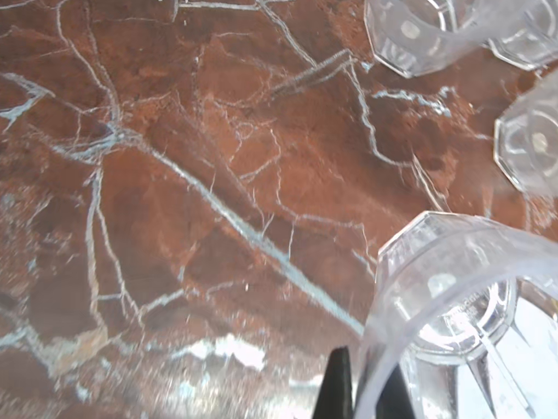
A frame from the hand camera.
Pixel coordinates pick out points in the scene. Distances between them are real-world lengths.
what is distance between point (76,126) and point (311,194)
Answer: Around 146 mm
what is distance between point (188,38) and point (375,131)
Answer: Around 132 mm
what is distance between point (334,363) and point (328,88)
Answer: Around 189 mm
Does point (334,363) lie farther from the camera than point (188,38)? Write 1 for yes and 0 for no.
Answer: 0
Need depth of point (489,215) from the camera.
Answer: Around 231 mm
